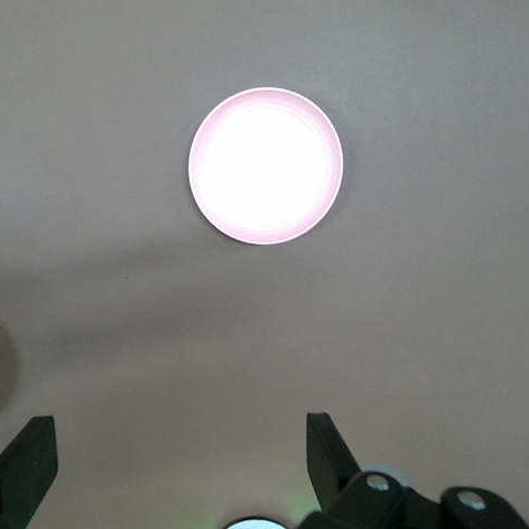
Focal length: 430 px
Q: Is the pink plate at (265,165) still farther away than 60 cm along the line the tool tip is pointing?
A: No.
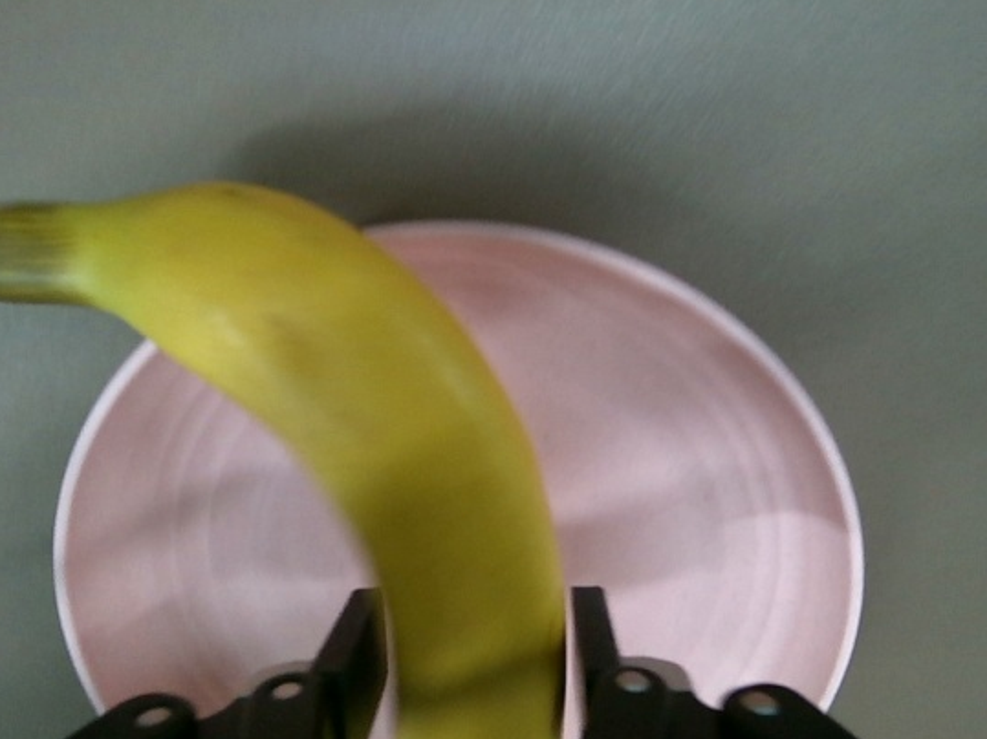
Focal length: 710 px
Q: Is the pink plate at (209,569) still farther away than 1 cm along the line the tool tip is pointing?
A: Yes.
